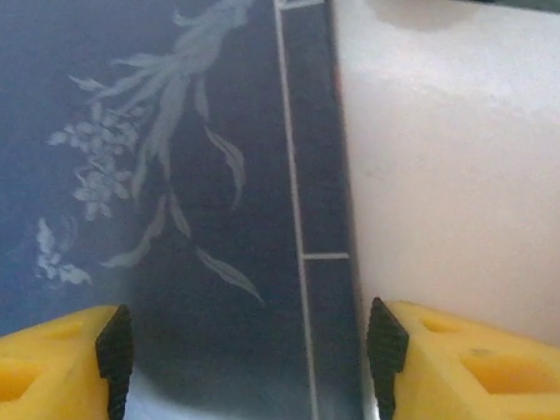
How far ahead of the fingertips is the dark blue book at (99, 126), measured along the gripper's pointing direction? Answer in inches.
1.2 in
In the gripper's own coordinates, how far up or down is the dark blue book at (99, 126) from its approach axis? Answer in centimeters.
2.8 cm up
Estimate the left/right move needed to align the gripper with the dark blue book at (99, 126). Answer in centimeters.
3.3 cm left
